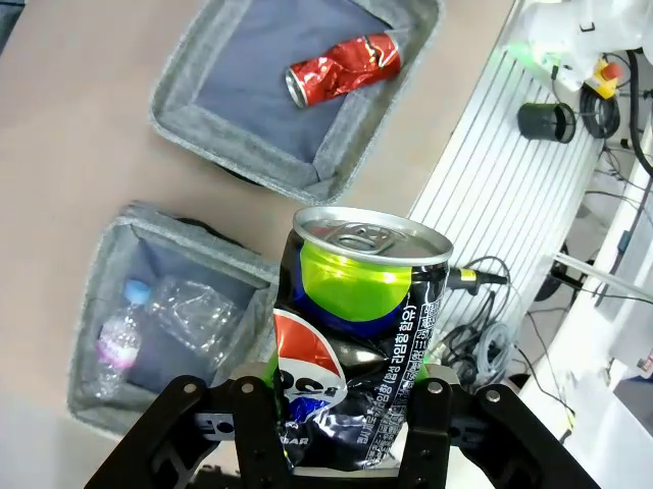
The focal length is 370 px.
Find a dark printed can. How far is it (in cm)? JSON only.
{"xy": [363, 280], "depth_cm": 10.9}
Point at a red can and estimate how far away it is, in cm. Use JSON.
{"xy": [365, 60], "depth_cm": 39.9}
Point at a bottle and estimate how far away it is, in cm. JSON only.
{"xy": [118, 341], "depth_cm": 38.3}
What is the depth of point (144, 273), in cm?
39.8
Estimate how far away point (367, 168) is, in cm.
48.8
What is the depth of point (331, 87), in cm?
40.9
